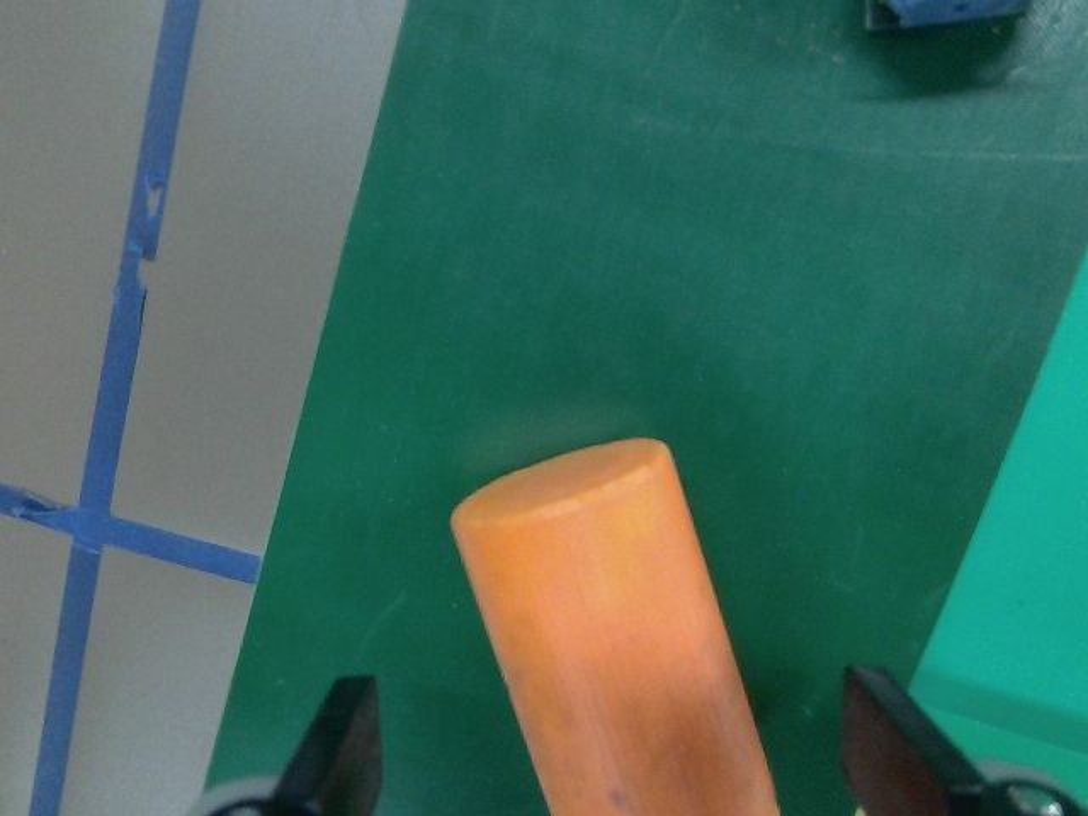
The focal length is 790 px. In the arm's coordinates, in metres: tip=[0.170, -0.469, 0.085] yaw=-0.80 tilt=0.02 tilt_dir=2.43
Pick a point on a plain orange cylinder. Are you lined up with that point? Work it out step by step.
Plain orange cylinder: at (604, 629)
Where the gripper would land: (605, 692)
Gap right in the image ≈ -0.001 m
Gap up in the image ≈ 0.018 m
Image right, in the arm's axes = (cos(yaw), sin(yaw)) = (cos(-0.80), sin(-0.80)) = (0.697, -0.717)
Image up, in the arm's axes = (-sin(yaw), cos(yaw)) = (0.717, 0.697)
Move = gap right * image right + gap up * image up = -0.001 * (0.697, -0.717) + 0.018 * (0.717, 0.697) = (0.012, 0.013) m
Goal = tip + move = (0.170, -0.469) + (0.012, 0.013) = (0.182, -0.456) m
Length of the move = sqrt(0.012^2 + 0.013^2) = 0.018 m
Lined up (within 0.02 m)? 0.018 < 0.02, so yes
